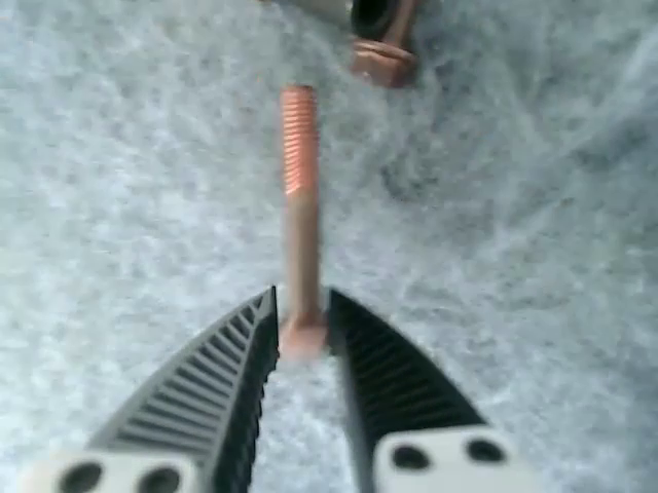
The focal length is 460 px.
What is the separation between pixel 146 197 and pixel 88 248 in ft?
0.13

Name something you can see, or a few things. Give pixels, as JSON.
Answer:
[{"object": "copper bolt", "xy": [299, 196]}]

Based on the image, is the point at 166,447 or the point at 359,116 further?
the point at 359,116

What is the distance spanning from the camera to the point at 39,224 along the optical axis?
217mm

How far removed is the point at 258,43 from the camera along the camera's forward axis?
0.17 m

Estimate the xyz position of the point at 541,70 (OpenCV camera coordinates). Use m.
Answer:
(0.070, -0.059, 0.152)

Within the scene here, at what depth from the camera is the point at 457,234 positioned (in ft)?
0.56

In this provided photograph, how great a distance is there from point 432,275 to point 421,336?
2.6 cm

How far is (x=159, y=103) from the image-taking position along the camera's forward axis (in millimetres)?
185

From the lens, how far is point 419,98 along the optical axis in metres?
0.16

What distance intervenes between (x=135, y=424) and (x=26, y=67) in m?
0.19

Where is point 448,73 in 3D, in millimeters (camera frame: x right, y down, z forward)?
(41, -60, 157)

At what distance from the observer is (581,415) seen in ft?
0.59

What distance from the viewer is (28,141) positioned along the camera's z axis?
208 mm

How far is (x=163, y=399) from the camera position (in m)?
0.09

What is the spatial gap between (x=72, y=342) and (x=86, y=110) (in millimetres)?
110

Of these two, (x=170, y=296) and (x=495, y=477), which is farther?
(x=170, y=296)

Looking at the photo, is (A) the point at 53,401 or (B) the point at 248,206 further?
(A) the point at 53,401
